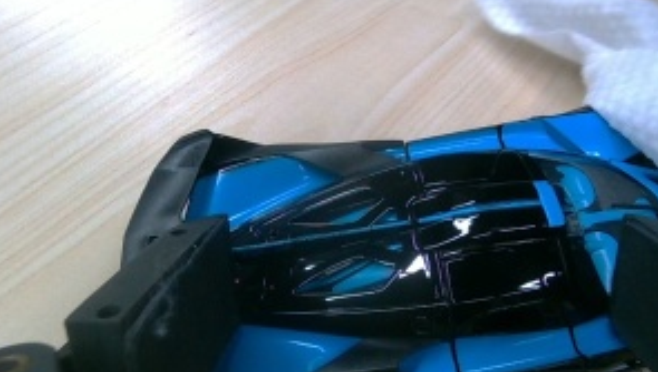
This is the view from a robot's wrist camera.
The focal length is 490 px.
Which is more close to camera, point <616, 159> or point <56, 119>?
Answer:
Point <616, 159>, by the look of it.
Give me the depth of point <451, 324>. A rough figure will do.
Answer:
9 centimetres or so.
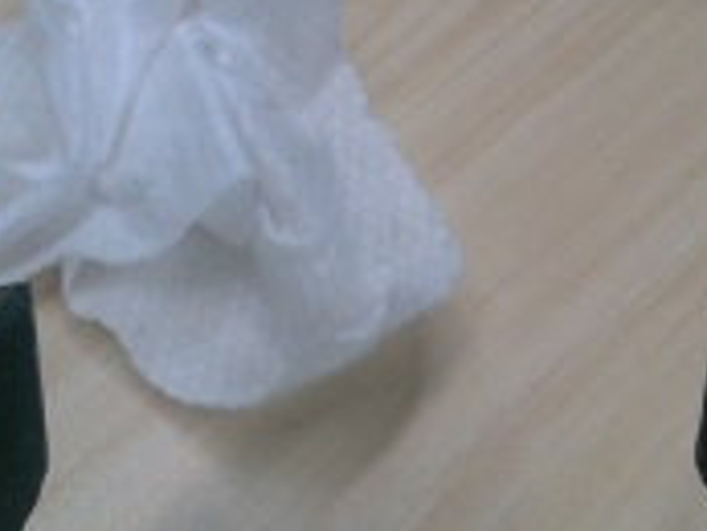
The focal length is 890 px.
Which is more close to camera, point <566, 75> or point <492, 296>?
Answer:
Point <492, 296>, by the look of it.
Give me the depth of point <692, 410>. A rough figure will do.
Answer:
18 centimetres or so.
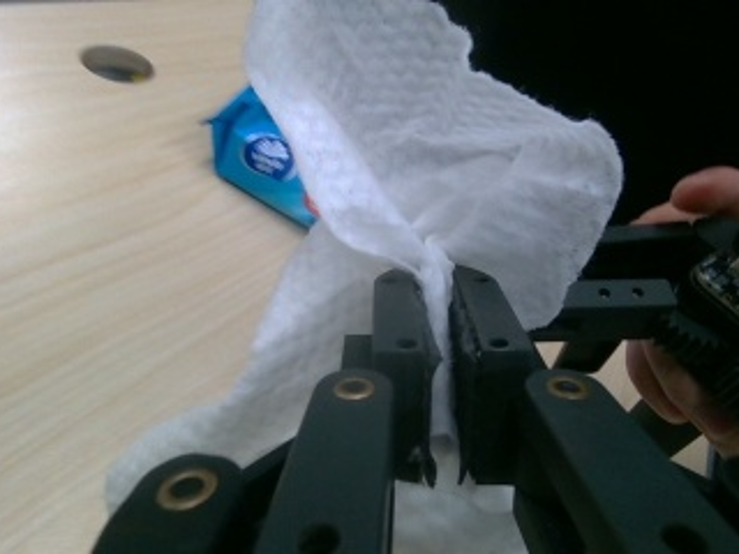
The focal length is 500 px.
Which is more close to camera, point <359, 322> or point <539, 375>?
Answer:
Point <539, 375>, by the look of it.
Give me the depth of point <239, 520>. A rough figure will do.
Answer:
6 centimetres or so.
